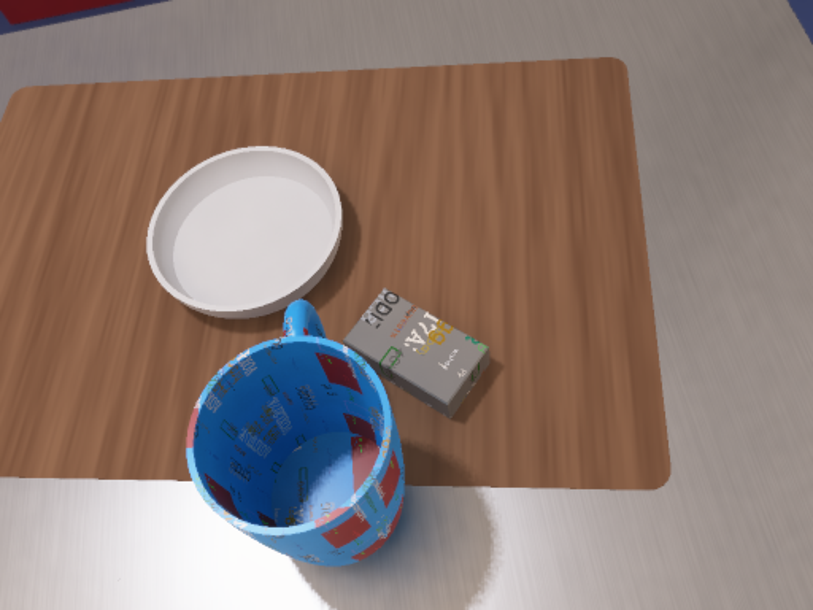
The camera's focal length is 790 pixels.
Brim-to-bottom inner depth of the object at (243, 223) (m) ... 0.017 m
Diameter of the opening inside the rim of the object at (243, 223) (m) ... 0.099 m
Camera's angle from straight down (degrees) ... 30°
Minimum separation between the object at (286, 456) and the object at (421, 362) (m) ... 0.013 m
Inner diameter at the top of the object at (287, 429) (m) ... 0.070 m
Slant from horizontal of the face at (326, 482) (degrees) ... 0°
